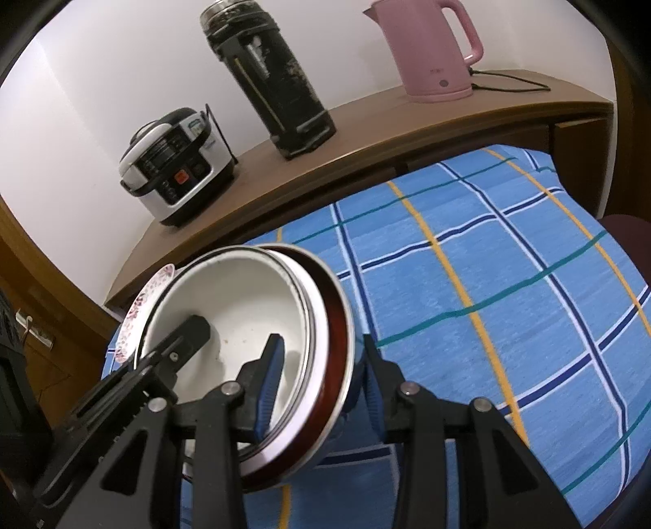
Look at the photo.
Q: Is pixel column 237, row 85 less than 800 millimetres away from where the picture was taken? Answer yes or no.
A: Yes.
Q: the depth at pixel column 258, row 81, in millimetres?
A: Maybe 269 millimetres.
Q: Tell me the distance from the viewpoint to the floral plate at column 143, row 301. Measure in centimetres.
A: Looks like 36.2 centimetres.
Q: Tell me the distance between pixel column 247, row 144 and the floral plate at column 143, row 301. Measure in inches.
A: Best guess: 20.2 inches.
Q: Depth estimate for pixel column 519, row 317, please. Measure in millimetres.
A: It's roughly 135 millimetres from the lens.
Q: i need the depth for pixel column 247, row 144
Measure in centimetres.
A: I'd say 62.5 centimetres.
